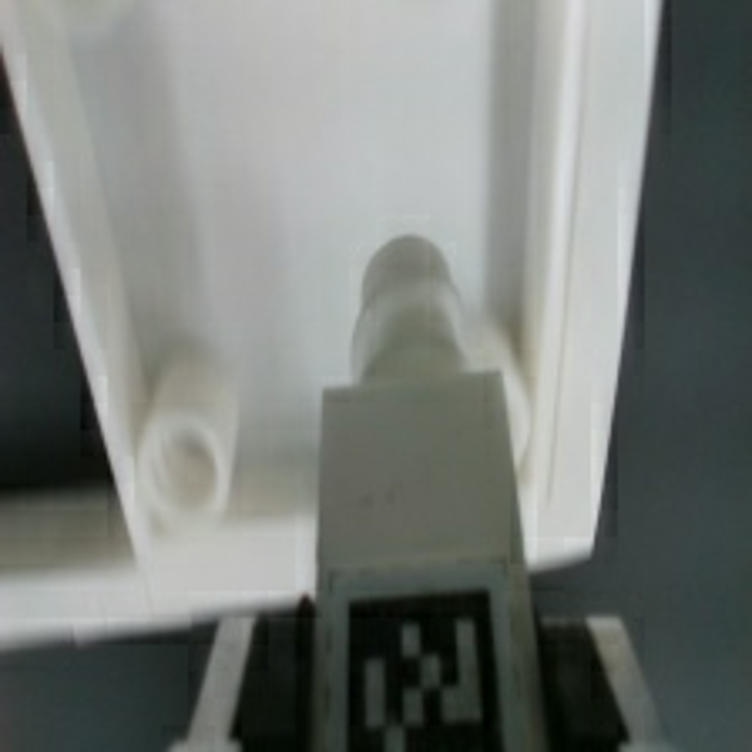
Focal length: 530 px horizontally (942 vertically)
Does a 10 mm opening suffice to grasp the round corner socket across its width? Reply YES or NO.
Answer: NO
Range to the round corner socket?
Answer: approximately 210 mm
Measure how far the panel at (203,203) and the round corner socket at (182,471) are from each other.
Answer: approximately 60 mm
